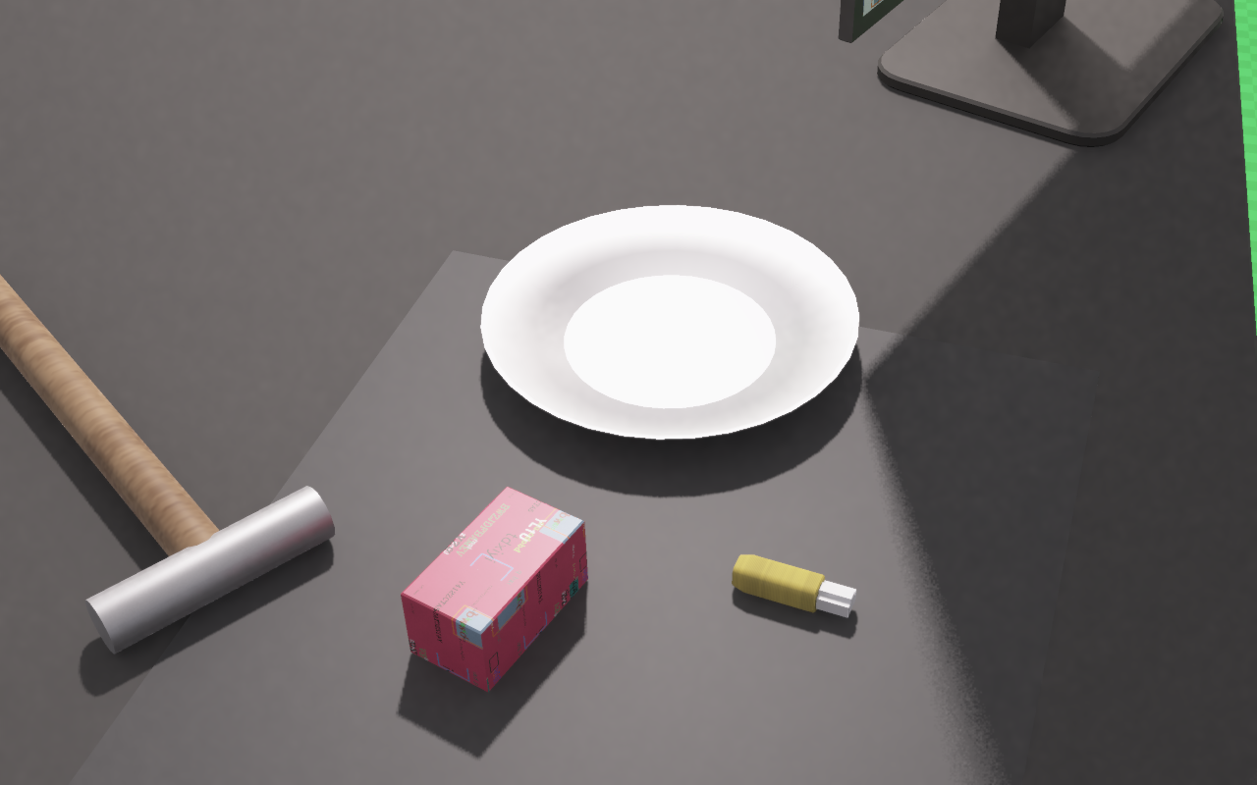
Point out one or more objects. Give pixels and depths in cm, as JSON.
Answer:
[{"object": "plate", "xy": [670, 322], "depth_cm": 86.0}, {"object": "hammer", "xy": [154, 498], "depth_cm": 73.7}]

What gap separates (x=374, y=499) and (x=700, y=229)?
0.842ft

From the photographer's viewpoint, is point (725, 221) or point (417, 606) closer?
point (417, 606)

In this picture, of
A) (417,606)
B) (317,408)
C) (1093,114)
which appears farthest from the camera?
(1093,114)

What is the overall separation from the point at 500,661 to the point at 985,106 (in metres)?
0.53

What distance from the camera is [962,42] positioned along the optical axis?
42.24 inches

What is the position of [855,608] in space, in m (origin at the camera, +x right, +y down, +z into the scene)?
(0.101, 0.096, 0.708)

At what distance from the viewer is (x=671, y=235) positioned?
90.4 centimetres

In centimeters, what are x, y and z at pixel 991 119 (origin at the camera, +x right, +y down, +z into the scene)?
(23.1, -17.4, 101.5)

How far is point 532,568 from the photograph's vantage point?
67.9 cm

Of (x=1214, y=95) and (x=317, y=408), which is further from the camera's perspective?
(x=1214, y=95)

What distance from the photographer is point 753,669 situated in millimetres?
684

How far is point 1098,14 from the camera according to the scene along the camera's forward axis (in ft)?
3.60

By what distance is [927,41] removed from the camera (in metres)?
1.07

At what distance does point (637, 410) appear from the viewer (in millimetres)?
802

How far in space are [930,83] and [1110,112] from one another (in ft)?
0.37

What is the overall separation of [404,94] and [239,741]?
0.53 metres

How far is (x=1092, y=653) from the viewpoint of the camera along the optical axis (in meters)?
0.69
